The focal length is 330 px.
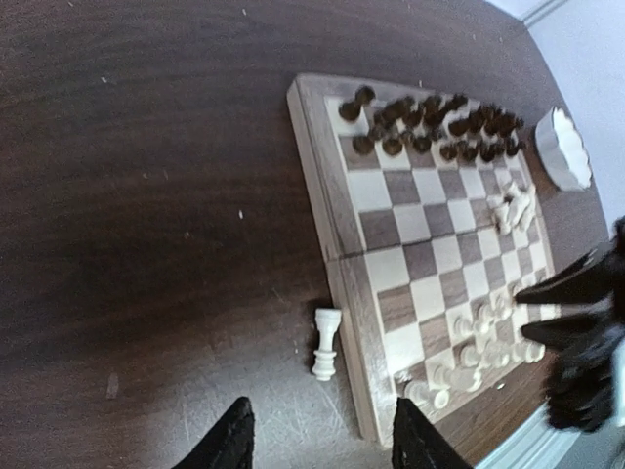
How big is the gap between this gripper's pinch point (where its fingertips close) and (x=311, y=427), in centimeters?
13.8

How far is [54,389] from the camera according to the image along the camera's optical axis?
0.472ft

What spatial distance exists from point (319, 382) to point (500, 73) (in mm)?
511

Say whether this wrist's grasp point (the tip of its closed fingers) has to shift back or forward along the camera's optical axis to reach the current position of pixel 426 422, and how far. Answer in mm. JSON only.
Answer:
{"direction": "back", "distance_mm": 17}

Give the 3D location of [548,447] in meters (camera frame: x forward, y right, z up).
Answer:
(0.319, 0.312, -0.279)

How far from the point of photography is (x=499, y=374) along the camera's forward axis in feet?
0.855

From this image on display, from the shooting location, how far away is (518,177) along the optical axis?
0.328 meters

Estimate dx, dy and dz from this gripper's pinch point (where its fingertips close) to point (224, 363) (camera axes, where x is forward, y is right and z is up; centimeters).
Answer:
(10.1, -6.3, -2.3)

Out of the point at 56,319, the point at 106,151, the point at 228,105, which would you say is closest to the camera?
the point at 56,319

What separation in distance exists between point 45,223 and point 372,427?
260mm

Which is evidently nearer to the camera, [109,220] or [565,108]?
[109,220]

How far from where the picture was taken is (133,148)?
193 mm

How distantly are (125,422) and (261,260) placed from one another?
142 mm

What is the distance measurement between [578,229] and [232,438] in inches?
23.45

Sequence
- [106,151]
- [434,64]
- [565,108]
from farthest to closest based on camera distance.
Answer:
[565,108], [434,64], [106,151]

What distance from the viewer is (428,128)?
27.7 centimetres

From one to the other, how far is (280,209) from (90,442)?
20.7 cm

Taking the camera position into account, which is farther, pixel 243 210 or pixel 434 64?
pixel 434 64

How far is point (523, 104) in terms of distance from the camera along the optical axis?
1.438 feet

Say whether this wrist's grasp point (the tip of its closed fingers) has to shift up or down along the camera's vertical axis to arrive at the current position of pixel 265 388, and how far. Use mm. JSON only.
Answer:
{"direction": "down", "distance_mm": 42}

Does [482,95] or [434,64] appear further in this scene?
[482,95]

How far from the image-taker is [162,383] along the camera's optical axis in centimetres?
17.5

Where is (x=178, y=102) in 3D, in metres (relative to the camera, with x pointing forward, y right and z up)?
(0.211, -0.106, 0.104)

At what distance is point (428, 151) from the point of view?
0.268 m

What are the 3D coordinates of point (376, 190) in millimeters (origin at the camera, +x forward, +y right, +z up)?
(236, 40, 39)

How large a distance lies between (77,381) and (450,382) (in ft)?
0.827

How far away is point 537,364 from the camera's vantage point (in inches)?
12.92
